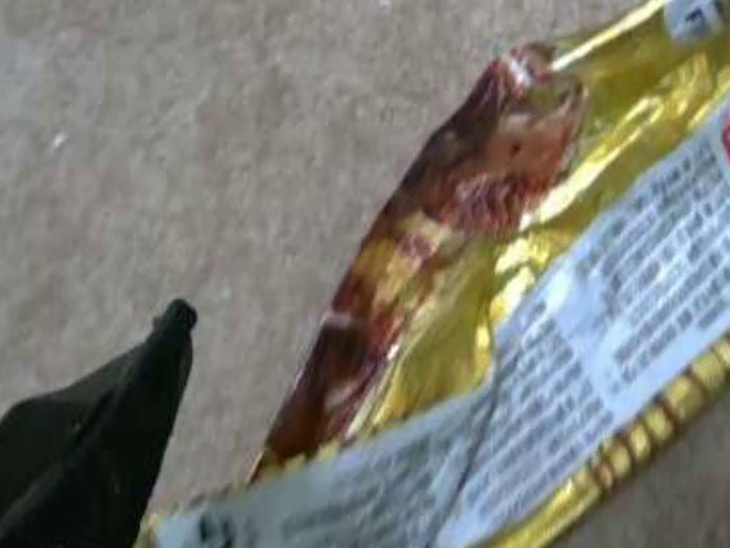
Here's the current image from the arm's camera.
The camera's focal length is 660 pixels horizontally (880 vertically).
Input: How far away does pixel (46, 532) sit from the point where this was shot, in centimetres? Return JSON.
Output: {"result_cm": 8.3}
Input: checking depth order, pixel (729, 330) or pixel (619, 2) nearer the camera? Return JSON.
Output: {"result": "pixel (729, 330)"}
Input: Could you figure out which of pixel (485, 463) and pixel (212, 112) is farther away? Return JSON.
Output: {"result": "pixel (212, 112)"}
Input: At what distance from the camera does pixel (457, 459) appear, in centimetres? Return JSON.
Output: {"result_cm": 13.5}
Input: Measure the straight-line distance from pixel (619, 2) to pixel (153, 206). I need it in centimetres. Return JSON.
Output: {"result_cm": 13.5}
Input: How far from the camera would you say pixel (153, 206) is, in centimetres? Return JSON.
Output: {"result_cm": 19.8}
Input: How far is pixel (457, 459) to pixel (46, 532), in centimetres? Return JSON.
Output: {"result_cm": 7.8}
